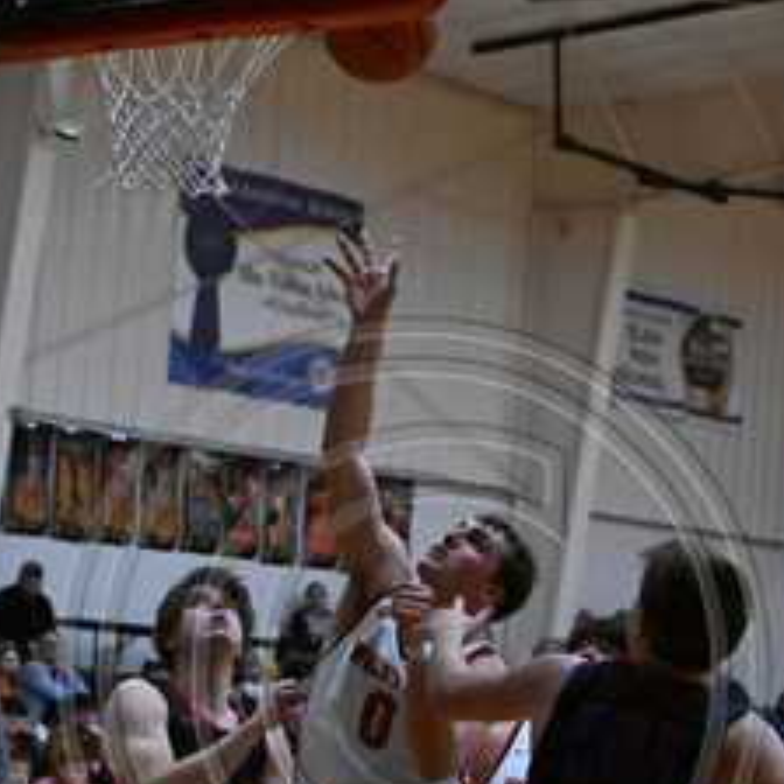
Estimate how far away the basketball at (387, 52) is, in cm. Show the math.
Opposite edges: (325, 48), (438, 32)
Physical span ≈ 26.4 cm
Apparent span = √((438 - 325)² + (48 - 32)²) = 114 px
Focal length ≈ 2080 px
Distance from the camera = focal length · physical span / apparent span = 2080 · 26.4 / 114 = 481.7 cm
